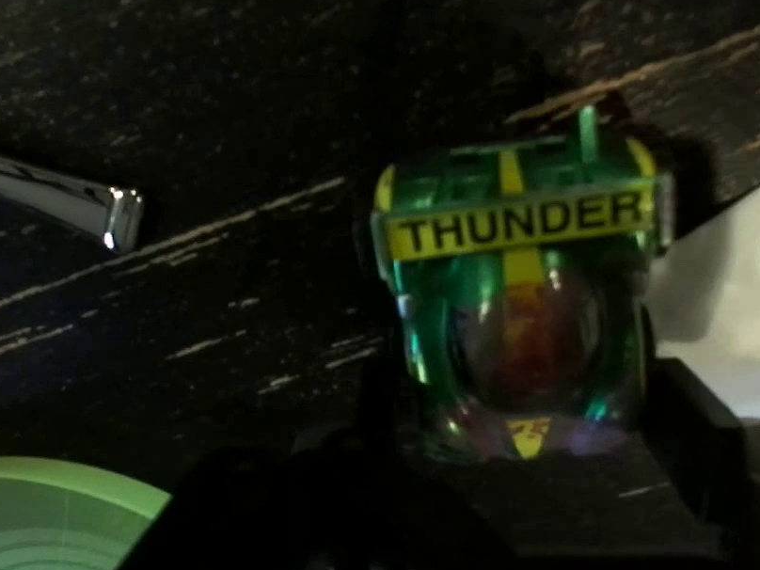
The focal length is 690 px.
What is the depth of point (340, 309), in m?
0.179
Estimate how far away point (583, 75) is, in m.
0.151
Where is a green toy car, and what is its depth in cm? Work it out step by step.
Location: (520, 226)
Endpoints: (503, 143), (583, 453)
Apparent size = √((583 - 503)² + (453 - 143)²) = 320 px
Actual size ≈ 6.6 cm
Depth = focal length × actual size / apparent size = 690 × 6.6 / 320 = 14.2 cm
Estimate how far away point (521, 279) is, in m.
0.133
